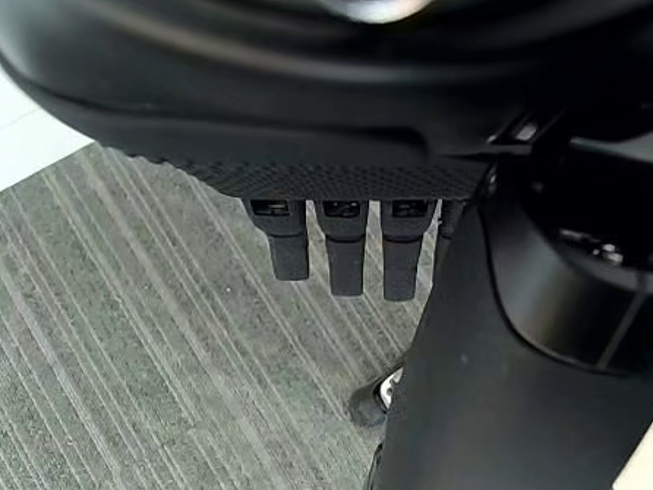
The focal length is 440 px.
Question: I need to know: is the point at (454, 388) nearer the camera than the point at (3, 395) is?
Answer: yes

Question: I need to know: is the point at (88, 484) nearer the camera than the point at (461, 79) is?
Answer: no

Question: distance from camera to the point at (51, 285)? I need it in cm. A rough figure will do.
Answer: 64 cm

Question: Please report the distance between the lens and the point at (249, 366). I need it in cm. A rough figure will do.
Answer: 60 cm

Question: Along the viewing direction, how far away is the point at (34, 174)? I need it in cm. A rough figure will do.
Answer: 67 cm

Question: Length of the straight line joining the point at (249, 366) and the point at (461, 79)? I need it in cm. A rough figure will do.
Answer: 59 cm

